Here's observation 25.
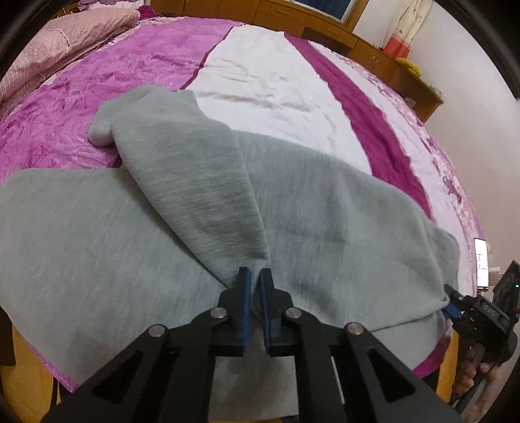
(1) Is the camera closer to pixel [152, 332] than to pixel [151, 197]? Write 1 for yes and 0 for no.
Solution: 1
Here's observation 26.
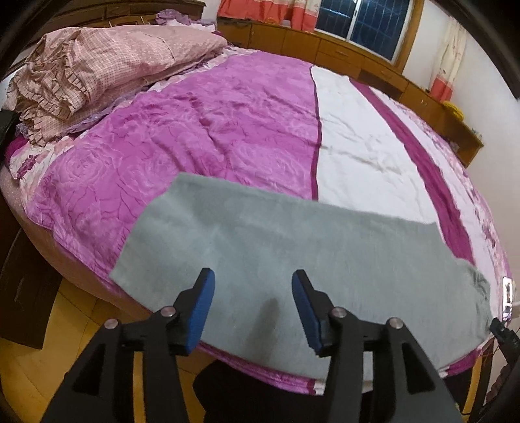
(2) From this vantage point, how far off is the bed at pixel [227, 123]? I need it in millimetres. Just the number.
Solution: 293
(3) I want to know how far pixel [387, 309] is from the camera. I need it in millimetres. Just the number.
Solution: 153
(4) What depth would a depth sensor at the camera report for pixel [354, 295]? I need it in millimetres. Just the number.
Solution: 157
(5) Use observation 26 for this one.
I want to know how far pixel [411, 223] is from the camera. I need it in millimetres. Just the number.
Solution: 219
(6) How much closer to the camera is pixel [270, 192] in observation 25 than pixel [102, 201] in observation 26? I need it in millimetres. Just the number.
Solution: 23
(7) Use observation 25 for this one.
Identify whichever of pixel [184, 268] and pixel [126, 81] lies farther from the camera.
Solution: pixel [126, 81]
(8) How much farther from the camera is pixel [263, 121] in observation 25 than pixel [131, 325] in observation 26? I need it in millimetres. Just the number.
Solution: 156
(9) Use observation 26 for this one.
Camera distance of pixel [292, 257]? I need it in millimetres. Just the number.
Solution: 168
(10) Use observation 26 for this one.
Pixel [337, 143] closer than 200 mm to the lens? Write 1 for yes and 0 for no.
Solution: 0
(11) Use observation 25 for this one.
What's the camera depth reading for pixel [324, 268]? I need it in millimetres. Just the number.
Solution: 135
